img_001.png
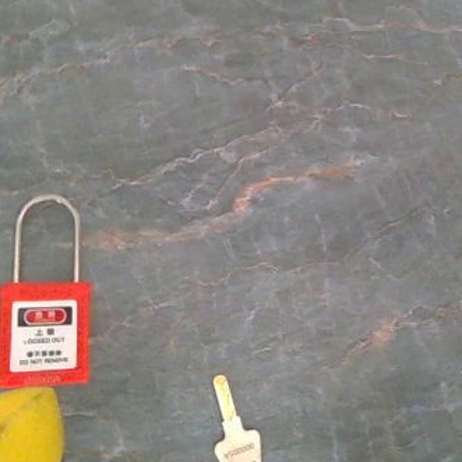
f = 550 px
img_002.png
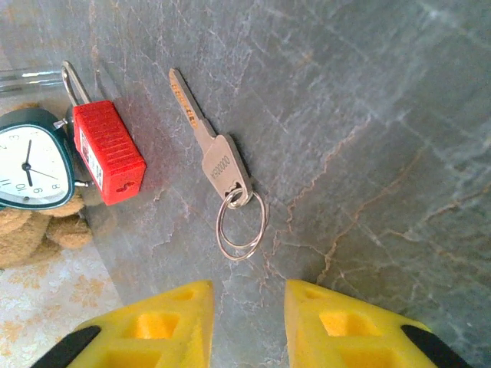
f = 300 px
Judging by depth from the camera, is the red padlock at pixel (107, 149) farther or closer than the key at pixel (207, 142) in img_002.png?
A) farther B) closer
A
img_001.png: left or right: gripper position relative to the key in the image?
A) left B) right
B
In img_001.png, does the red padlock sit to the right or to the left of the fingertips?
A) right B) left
B
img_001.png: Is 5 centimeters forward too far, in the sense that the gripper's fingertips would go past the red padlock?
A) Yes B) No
B
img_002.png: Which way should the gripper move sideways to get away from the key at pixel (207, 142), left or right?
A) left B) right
B
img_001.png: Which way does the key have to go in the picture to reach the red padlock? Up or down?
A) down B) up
B
